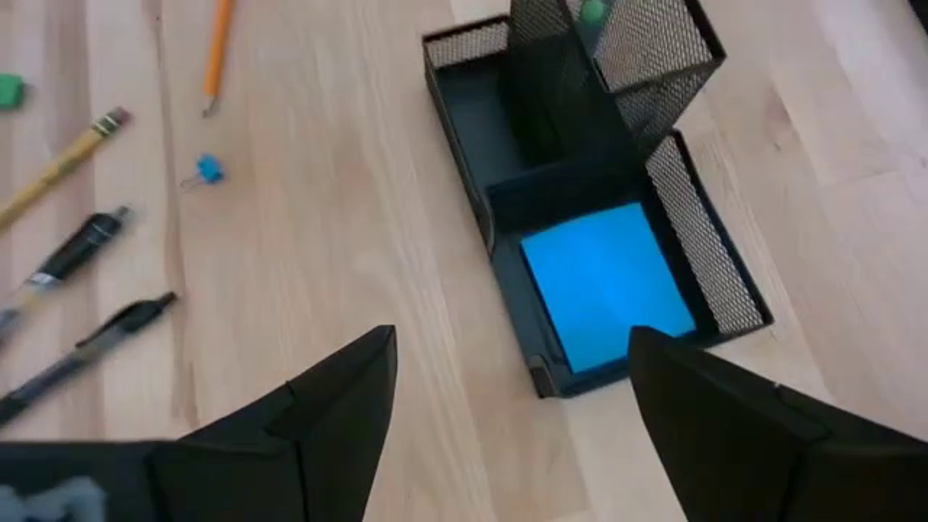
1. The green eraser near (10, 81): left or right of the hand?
Confirmed: left.
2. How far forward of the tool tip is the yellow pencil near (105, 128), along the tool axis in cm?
19.3 centimetres in the pointing direction.
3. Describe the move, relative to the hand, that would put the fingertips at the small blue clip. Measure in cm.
That's 16.0 centimetres to the left, 0.8 centimetres up and 17.6 centimetres forward.
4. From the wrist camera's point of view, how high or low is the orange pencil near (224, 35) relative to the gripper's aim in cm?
You need 8.8 centimetres up.
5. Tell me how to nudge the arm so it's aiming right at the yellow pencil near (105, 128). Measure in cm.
That's 22.8 centimetres to the left and 3.4 centimetres up.
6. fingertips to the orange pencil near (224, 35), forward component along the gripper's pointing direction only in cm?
Around 23.4 centimetres forward.
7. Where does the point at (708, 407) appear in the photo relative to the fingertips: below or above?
In the photo, the point at (708, 407) is below the fingertips.
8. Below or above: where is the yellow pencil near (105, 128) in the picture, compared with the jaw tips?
In the picture, the yellow pencil near (105, 128) is above the jaw tips.
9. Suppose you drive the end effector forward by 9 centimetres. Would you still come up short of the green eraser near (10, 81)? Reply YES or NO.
YES
